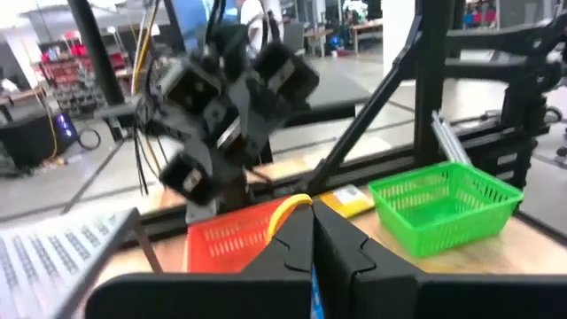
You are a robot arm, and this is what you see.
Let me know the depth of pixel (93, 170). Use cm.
318.5 cm.

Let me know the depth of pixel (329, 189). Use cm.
50.1 cm.

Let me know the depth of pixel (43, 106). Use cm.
404.9 cm.

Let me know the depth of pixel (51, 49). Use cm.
404.9 cm.

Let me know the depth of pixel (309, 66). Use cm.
27.5 cm.

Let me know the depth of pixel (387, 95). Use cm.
46.1 cm.

